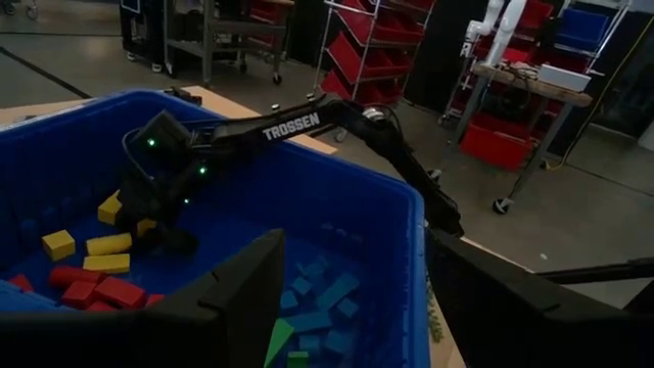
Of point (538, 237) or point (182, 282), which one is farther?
point (538, 237)

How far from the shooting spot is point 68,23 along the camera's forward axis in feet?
13.584

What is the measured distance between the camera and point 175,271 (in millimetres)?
550

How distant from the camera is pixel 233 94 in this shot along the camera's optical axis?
3.258 meters

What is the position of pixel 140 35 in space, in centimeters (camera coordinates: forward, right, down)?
(345.7, -199.3, -160.3)

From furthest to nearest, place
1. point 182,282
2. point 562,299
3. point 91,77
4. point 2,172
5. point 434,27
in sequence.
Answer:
1. point 434,27
2. point 91,77
3. point 182,282
4. point 2,172
5. point 562,299

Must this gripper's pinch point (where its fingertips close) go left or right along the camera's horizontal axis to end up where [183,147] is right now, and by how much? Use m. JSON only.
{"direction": "left", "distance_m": 0.240}

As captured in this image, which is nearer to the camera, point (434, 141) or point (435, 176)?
point (435, 176)

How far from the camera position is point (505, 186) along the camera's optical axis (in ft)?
9.942

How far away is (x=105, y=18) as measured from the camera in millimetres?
4715

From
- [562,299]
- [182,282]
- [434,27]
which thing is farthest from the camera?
[434,27]

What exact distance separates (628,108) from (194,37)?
564.4 cm

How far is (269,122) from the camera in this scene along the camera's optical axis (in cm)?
53.5

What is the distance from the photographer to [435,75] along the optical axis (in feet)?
13.030

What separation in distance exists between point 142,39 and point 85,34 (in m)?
1.148

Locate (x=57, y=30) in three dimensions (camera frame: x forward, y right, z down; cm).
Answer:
(380.4, -315.8, -182.4)

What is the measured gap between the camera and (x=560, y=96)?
2079 mm

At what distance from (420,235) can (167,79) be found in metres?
3.507

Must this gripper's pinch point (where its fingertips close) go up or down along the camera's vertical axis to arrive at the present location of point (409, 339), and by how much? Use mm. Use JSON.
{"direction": "down", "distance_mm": 132}

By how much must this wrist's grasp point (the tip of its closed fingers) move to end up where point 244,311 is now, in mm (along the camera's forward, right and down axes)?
(-41, -28, 7)

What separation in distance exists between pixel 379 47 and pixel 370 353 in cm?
302.6

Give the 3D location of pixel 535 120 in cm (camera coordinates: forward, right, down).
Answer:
(261.2, 164.9, -53.3)

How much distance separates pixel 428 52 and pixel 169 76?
2.897 meters

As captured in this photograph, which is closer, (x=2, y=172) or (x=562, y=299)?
(x=562, y=299)

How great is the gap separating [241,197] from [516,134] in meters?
2.573

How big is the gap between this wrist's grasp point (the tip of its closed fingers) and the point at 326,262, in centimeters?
54.8

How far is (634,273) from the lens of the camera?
55.6 cm
